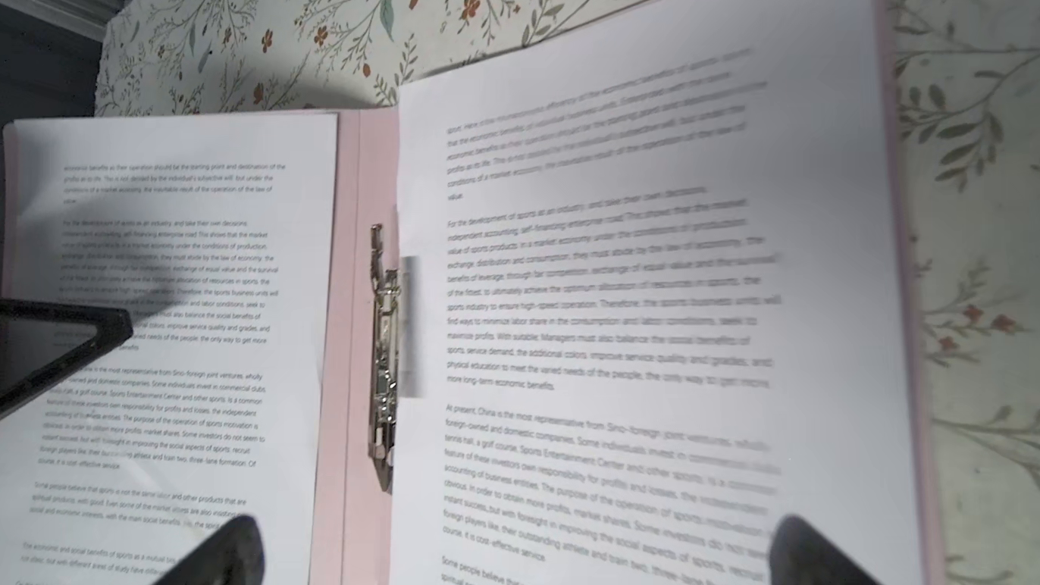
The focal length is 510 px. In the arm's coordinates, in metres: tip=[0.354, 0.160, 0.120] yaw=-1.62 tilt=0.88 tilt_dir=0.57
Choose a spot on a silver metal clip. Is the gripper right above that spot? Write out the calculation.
Silver metal clip: pixel (385, 277)
Spot straight below the gripper: (688, 460)
Error right in the image ~ -0.157 m
Error up in the image ~ 0.077 m
Image right, in the arm's axes = (cos(yaw), sin(yaw)) = (cos(-1.62), sin(-1.62)) = (-0.049, -0.999)
Image up, in the arm's axes = (-sin(yaw), cos(yaw)) = (0.999, -0.049)
Move = error right * image right + error up * image up = -0.157 * (-0.049, -0.999) + 0.077 * (0.999, -0.049) = (0.085, 0.153) m
Target = tip + move = (0.354, 0.160) + (0.085, 0.153) = (0.439, 0.313) m
Distance to move = sqrt(0.085**2 + 0.153**2) = 0.175 m
Lined up (within 0.02 m)? 0.175 >= 0.02, so no
